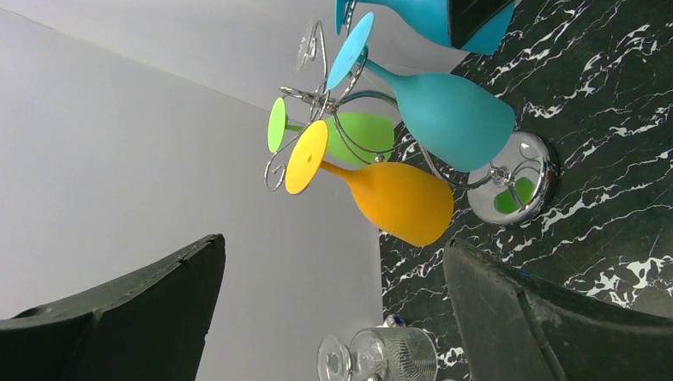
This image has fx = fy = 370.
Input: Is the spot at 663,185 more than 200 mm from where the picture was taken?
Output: Yes
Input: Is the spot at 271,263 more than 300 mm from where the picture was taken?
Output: Yes
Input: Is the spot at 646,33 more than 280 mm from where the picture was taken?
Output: Yes
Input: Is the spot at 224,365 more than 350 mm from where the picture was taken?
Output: Yes
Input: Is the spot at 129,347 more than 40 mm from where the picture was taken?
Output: Yes
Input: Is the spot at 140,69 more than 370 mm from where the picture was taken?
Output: Yes
